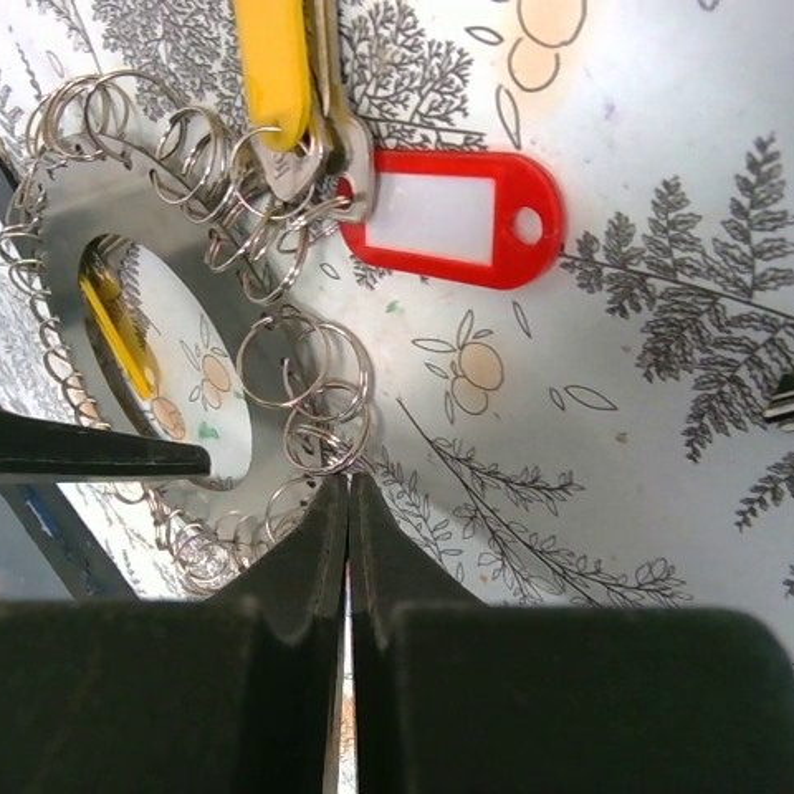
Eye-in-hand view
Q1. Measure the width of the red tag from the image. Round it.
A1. Approx. 2 cm

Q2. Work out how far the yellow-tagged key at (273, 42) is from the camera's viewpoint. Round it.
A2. Approx. 12 cm

